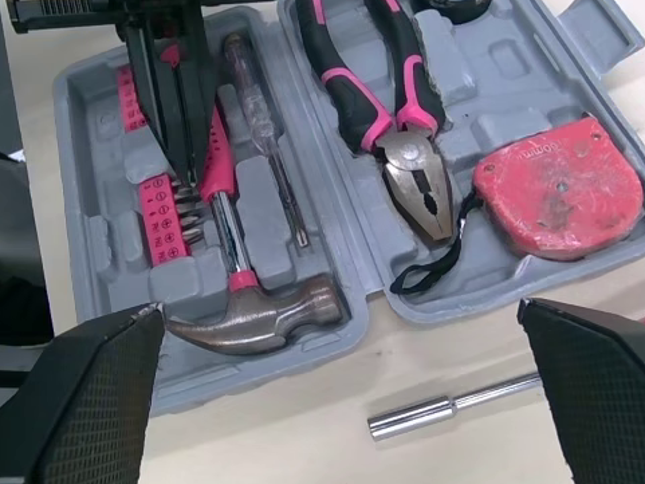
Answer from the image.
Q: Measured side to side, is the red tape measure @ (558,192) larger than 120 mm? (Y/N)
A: N
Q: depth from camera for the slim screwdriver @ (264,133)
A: 25.3 cm
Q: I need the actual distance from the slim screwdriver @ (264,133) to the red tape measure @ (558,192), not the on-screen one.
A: 13.2 cm
